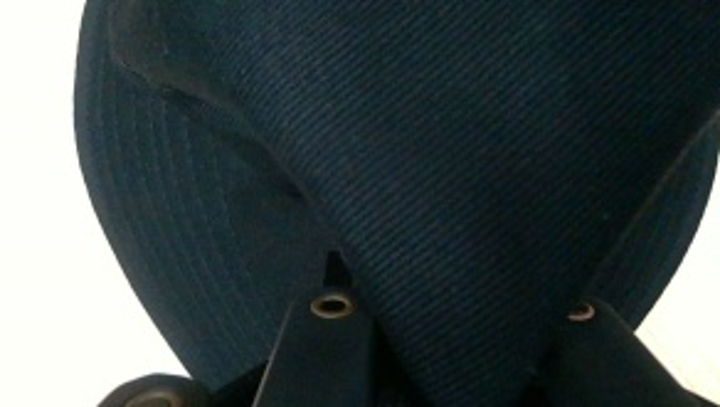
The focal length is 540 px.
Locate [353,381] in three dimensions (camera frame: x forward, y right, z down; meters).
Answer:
(0.064, -0.001, 0.021)

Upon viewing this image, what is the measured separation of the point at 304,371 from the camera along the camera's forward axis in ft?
0.218

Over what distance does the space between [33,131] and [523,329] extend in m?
0.253

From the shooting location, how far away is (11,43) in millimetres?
249

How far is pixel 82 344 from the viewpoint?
25.1 centimetres

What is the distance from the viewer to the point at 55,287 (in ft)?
0.822

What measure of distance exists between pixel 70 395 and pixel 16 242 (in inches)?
2.98

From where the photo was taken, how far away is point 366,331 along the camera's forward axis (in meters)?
0.075

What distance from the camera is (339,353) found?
0.070 m

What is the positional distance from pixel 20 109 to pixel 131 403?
0.782 feet

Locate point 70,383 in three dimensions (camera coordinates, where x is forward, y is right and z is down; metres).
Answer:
(0.251, -0.135, 0.084)

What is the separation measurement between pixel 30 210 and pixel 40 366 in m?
0.073

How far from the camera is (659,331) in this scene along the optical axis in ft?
0.782

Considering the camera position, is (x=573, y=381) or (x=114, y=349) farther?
(x=114, y=349)

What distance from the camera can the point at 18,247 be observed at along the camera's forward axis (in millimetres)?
251

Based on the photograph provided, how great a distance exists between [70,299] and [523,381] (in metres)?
0.238

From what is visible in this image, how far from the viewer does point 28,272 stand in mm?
251

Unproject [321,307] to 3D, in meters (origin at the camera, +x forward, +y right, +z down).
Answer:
(0.083, -0.006, 0.016)

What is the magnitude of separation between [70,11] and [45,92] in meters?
0.039
